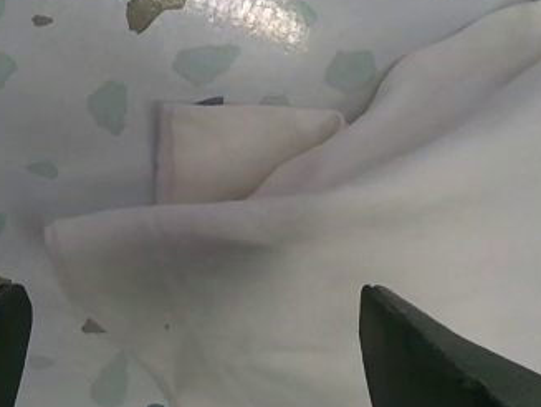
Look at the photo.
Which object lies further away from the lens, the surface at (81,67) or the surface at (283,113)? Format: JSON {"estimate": "surface at (283,113)"}
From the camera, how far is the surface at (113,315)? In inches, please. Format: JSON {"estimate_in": 7.4}
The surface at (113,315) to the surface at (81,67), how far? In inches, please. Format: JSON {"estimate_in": 2.9}
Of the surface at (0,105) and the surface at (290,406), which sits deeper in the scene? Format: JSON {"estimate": "surface at (290,406)"}
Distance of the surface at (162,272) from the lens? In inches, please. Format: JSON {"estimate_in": 7.1}
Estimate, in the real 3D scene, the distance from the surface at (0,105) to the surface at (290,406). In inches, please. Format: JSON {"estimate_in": 5.3}
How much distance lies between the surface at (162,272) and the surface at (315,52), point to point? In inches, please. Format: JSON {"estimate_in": 3.4}
